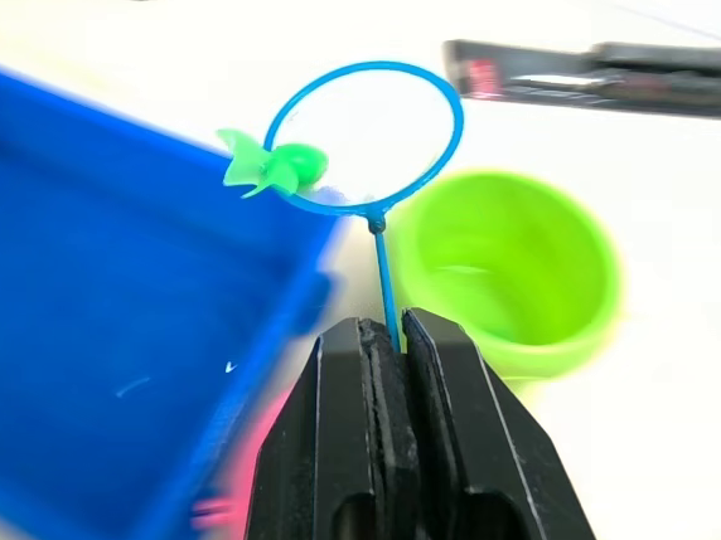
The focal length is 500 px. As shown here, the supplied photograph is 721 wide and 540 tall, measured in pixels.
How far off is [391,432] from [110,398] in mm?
215

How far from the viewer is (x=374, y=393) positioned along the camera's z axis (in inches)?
2.72

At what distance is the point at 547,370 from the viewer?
8.26 inches

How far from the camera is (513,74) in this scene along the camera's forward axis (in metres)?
0.430

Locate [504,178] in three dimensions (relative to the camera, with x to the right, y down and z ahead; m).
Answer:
(0.071, -0.045, 0.244)

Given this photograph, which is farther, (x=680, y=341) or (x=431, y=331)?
(x=680, y=341)

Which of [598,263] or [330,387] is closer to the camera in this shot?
[330,387]

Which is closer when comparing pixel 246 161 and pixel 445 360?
pixel 445 360

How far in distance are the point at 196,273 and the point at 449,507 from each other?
0.243 metres

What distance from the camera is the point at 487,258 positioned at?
0.281 metres

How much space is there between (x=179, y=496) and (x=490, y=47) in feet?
1.447

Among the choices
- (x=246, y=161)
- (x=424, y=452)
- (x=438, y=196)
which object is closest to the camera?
(x=424, y=452)

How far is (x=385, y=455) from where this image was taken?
6.0 centimetres

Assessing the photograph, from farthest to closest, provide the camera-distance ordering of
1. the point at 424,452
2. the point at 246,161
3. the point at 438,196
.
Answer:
the point at 438,196, the point at 246,161, the point at 424,452

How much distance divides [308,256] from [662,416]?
0.690 ft

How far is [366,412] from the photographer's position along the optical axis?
64 mm

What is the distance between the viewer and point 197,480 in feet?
0.568

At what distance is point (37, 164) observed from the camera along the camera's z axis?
31.3 cm

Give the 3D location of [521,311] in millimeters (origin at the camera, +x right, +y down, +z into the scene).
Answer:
(88, 23, 273)

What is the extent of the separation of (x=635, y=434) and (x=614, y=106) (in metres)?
0.302

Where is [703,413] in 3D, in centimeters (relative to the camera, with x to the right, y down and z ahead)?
(18.9, 7.9, 27.1)

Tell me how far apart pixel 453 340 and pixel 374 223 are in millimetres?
76

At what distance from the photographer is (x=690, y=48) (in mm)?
490
